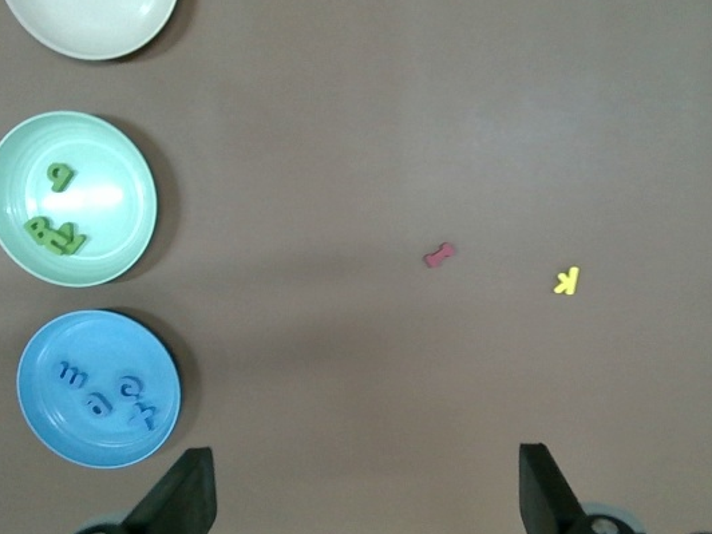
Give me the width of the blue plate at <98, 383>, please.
~7.6 inches.
